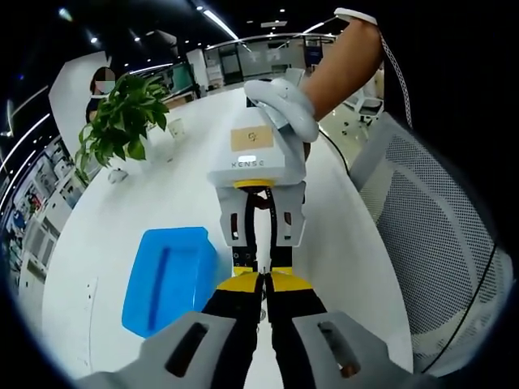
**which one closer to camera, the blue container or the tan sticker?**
the tan sticker

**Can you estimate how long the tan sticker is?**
0.025 m

